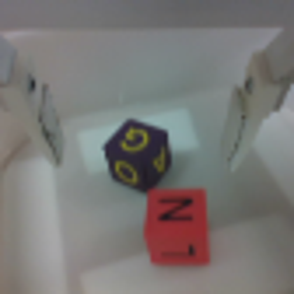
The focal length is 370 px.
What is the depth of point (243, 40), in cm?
29.6
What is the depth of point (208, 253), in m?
0.205
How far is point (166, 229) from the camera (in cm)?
19.2
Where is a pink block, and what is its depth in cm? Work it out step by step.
Location: (176, 222)
Endpoints: (176, 190), (176, 264)
Size in the image = 264 - 190 = 74 px
Actual size: about 4.2 cm
Distance = focal length * actual size / size in the image = 370 * 4.2 / 74 = 21.0 cm
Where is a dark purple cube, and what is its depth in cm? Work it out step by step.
Location: (138, 152)
Endpoints: (128, 182), (147, 126)
Size in the image = sqrt((147 - 128)^2 + (182 - 126)^2) = 59 px
Actual size: about 4.0 cm
Distance = focal length * actual size / size in the image = 370 * 4.0 / 59 = 25.1 cm
